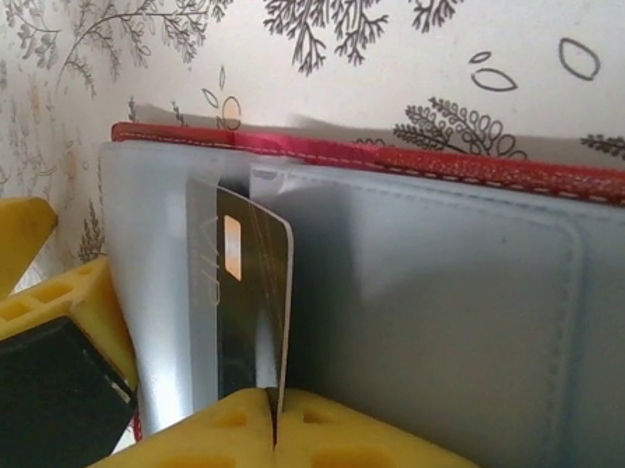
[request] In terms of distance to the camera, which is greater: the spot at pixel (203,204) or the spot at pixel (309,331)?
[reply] the spot at pixel (203,204)
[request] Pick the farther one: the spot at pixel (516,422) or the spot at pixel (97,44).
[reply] the spot at pixel (97,44)
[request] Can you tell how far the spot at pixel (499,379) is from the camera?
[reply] 7.2 cm
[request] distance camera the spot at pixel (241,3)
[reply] 10.7 cm
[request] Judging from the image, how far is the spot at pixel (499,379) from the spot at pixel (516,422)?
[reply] 0.5 cm
